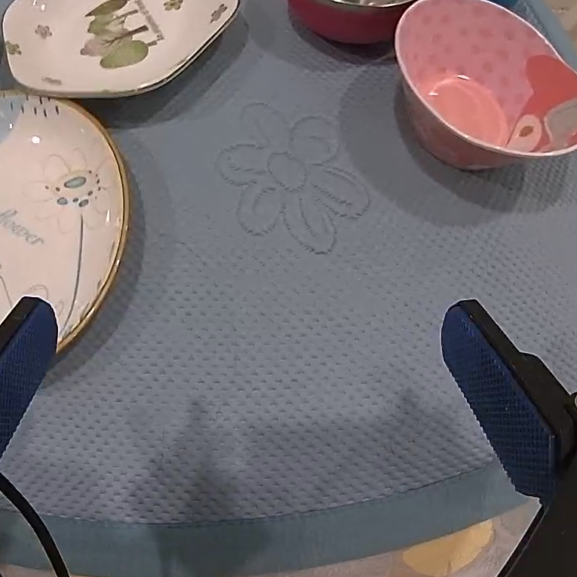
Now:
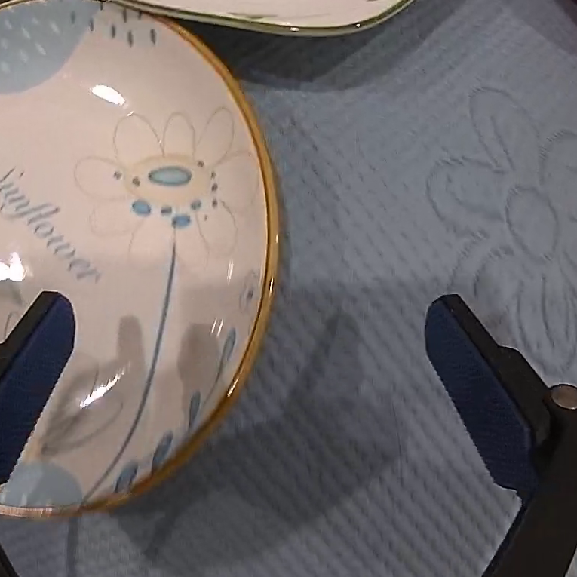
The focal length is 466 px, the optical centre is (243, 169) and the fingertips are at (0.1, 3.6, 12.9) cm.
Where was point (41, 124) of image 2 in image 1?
[0, 169]
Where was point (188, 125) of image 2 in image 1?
[81, 154]
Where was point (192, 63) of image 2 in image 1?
[80, 121]
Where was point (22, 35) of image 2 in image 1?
out of view
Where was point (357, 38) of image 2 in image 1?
[171, 92]
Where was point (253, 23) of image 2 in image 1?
[110, 93]
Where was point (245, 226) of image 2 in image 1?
[114, 193]
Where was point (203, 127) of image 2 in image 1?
[89, 153]
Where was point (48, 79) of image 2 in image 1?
[1, 144]
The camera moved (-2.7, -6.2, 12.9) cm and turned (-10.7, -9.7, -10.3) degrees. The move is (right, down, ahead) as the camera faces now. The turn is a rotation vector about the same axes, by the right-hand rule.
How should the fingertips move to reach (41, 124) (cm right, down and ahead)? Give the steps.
In image 1: (0, 169)
Lens distortion: noticeable, but triangulation still works here
With the camera's turn undone = (0, 169) rotated by (10.7, 9.7, 10.3) degrees = (99, 49)
Parallax in y = 49 - 124 = -75 px
Pixels from centre = 49 - 169 = -120 px
Depth = (focal length * move down - pixels from centre * move ahead) / parallax = (466 * (-6.2) - (-120) * 12.9) / (-75) = (-2889.2 - (-1548)) / (-75) = -1341.2 / (-75) = 17.9 cm
Right of the camera: about -8.3 cm
Down from the camera: about -1.8 cm
Offset = (right, down, depth) - fingertips = (-8.3, -1.8, 17.9) - (0.1, 3.6, 12.9) = (-8.4, -5.4, 5.0) cm
Would closing now pinch that exact spot? no
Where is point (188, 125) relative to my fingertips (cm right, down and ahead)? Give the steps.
In image 1: (81, 154)
Lens distortion: small
With the camera's turn undone = (81, 154) rotated by (10.7, 9.7, 10.3) degrees = (175, 46)
Parallax in y = 46 - 125 = -79 px
Pixels from centre = 46 - 169 = -123 px
Depth = (focal length * move down - pixels from centre * move ahead) / parallax = (466 * (-6.2) - (-123) * 12.9) / (-79) = (-2889.2 - (-1586.7)) / (-79) = -1302.5 / (-79) = 16.5 cm
Right of the camera = (x - centre x) * depth / focal length = (188 - 243) * 16.5 / 466 = -1.9 cm
Down from the camera = (y - centre y) * depth / focal length = (125 - 169) * 16.5 / 466 = -1.6 cm
Offset = (right, down, depth) - fingertips = (-1.9, -1.6, 16.5) - (0.1, 3.6, 12.9) = (-2.0, -5.2, 3.6) cm
Would closing now pinch that exact spot? no
